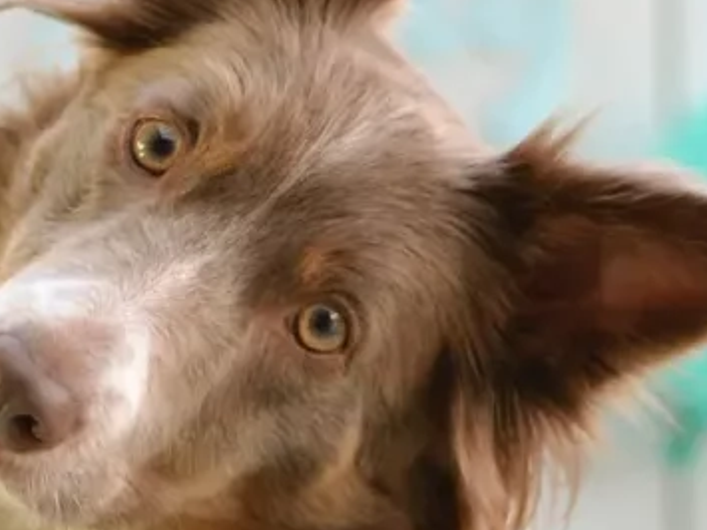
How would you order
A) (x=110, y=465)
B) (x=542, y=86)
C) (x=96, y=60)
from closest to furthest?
(x=110, y=465) < (x=96, y=60) < (x=542, y=86)

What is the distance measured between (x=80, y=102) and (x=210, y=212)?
23cm

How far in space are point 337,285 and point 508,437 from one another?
0.73 feet

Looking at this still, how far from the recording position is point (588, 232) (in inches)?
63.6

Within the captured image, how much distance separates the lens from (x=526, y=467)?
66.0 inches

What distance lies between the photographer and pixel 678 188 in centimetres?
152

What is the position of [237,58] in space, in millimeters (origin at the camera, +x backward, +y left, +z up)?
(-1718, 113, 200)

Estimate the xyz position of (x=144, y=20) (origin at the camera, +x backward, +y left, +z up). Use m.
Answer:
(-1.81, 0.22, 0.25)

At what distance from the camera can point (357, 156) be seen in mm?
1674

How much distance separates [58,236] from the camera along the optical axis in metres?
1.65

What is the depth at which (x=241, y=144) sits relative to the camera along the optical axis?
5.43 ft

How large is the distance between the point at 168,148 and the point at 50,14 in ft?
0.84

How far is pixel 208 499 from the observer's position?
1.64 m

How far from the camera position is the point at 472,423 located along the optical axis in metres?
1.69

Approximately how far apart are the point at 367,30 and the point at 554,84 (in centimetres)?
131

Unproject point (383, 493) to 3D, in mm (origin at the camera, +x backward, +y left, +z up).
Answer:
(-1691, -29, -220)

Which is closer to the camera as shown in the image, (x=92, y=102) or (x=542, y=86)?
(x=92, y=102)

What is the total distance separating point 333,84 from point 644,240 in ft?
1.16

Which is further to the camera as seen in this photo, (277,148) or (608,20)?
(608,20)

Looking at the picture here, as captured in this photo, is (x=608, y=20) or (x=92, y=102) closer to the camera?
(x=92, y=102)

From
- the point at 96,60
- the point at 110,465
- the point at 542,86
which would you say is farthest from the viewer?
the point at 542,86

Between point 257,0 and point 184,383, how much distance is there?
0.44 metres

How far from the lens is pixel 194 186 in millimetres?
1643
